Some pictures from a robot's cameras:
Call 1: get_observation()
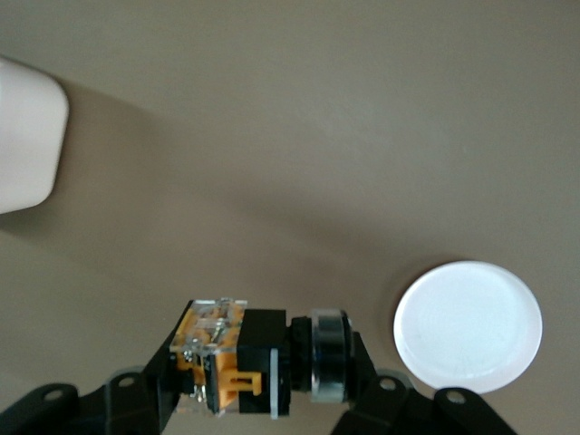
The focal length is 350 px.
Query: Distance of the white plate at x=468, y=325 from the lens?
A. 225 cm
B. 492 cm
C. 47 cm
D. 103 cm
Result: C.
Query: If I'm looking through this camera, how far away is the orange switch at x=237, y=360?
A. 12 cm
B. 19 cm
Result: A.
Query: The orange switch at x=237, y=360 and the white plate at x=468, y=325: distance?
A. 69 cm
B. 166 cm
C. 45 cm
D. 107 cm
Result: C.
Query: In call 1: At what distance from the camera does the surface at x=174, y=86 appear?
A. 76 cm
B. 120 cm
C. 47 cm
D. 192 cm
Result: C.
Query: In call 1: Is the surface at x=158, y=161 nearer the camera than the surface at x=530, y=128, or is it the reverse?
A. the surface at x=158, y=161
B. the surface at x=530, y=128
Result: B.
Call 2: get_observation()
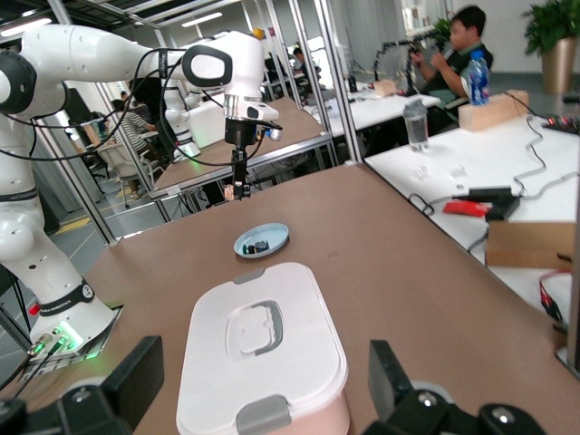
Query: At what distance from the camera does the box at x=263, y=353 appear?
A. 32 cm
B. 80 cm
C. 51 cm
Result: C.
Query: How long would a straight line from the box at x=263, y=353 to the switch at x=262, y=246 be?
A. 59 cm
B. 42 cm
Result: A.
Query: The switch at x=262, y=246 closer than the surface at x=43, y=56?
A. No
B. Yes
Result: A.
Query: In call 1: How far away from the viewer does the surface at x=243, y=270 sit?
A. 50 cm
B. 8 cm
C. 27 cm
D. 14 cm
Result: A.
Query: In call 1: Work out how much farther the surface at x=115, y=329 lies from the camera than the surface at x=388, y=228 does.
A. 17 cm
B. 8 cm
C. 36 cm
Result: B.
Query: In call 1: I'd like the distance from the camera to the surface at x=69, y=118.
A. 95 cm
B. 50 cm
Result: B.
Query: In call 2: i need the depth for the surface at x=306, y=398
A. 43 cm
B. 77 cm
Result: A.
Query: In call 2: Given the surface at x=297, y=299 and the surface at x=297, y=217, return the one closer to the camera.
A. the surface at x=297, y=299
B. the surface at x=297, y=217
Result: A.
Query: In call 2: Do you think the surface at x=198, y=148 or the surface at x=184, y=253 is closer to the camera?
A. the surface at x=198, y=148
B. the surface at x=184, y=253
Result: B.
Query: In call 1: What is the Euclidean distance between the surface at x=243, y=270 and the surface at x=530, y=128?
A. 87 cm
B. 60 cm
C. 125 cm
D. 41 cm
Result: D.
